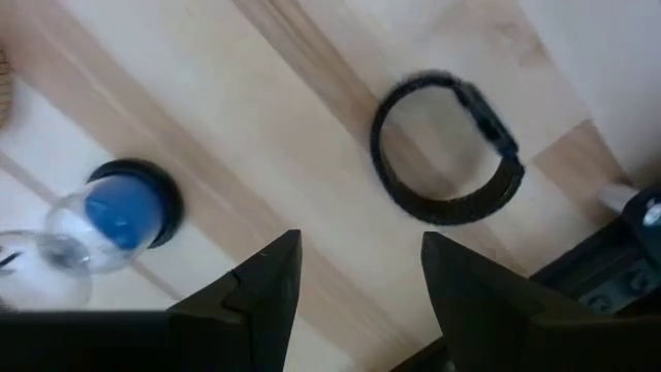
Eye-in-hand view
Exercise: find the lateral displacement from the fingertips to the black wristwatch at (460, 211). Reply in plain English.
Probably 4.7 centimetres right.
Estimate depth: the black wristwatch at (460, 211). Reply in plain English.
15.1 centimetres from the camera.
